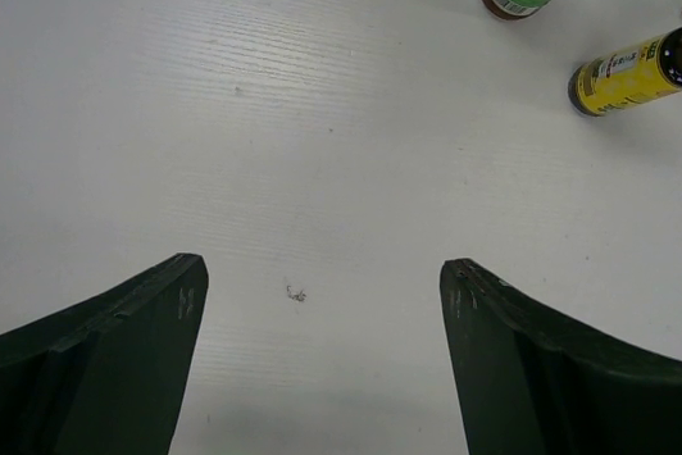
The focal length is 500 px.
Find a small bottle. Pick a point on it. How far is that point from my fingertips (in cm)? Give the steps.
Where the fingertips would meet: pixel (321, 266), depth: about 14.9 cm
Small bottle: pixel (671, 63), depth: about 29.2 cm
Ahead = object depth - fingertip depth = 29.2 - 14.9 = 14.3 cm
Right of the fingertips: about 20.0 cm
Down from the fingertips: about -10.3 cm
Straight-line distance = sqrt(ahead^2 + right^2 + down^2) = sqrt(14.3^2 + 20.0^2 + (-10.3)^2) = 26.7 cm
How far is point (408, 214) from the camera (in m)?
0.389
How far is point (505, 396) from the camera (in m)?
0.097
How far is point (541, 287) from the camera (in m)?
0.399
